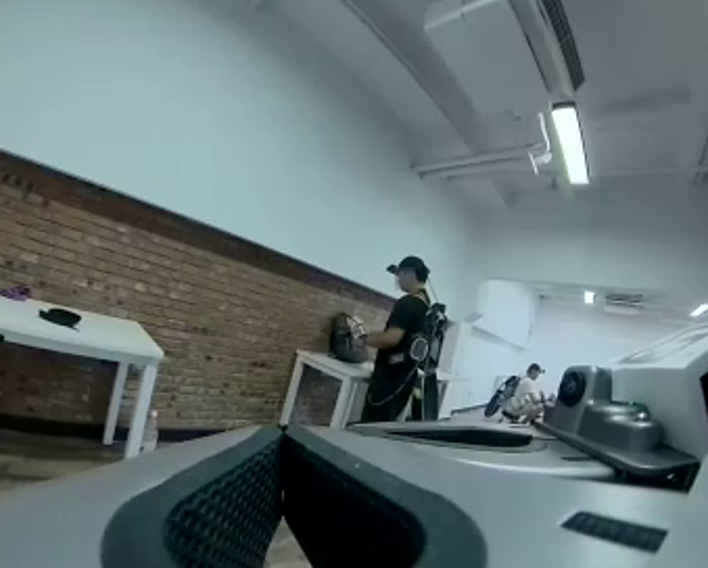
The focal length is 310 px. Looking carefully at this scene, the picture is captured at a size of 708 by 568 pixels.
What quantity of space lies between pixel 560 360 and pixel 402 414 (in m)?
4.64

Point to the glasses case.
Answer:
(57,314)

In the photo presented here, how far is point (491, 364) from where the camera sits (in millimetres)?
5366

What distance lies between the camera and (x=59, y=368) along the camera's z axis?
1.18 m

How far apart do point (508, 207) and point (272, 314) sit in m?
3.68

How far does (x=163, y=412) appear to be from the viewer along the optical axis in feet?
5.47

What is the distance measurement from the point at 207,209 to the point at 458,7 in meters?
1.87

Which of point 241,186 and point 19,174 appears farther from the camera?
point 241,186

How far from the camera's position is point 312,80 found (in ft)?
7.08

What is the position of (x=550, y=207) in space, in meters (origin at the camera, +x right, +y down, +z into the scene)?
(2.612, -0.966, 3.956)

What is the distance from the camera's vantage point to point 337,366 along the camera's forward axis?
2.32 meters

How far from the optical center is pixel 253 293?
210.4 centimetres

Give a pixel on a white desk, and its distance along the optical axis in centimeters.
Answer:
(113, 337), 107.1 centimeters

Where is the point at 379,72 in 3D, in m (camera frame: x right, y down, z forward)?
(0.286, -1.799, 2.430)

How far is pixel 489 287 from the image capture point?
4.59m

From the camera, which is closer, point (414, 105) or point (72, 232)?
point (72, 232)

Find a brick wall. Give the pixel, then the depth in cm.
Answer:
[32,255], 105.0 cm

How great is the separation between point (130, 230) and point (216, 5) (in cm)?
160.1

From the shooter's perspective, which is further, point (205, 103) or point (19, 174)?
point (205, 103)

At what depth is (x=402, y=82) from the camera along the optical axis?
2.51 metres
